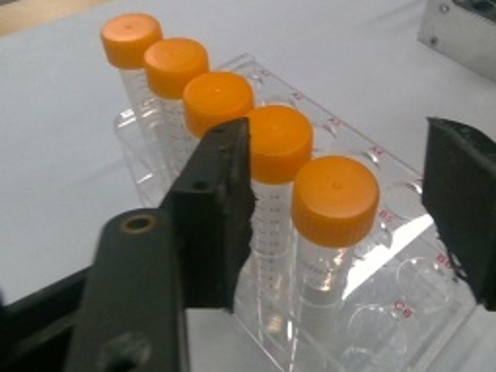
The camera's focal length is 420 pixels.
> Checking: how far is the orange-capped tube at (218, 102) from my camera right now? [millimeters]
Roughly 121 millimeters.
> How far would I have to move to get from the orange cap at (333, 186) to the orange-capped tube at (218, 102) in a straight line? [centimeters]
Roughly 4.3 centimeters.
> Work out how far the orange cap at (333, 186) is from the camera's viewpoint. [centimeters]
Roughly 10.1 centimeters.
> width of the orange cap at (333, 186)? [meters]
Roughly 0.020 meters.
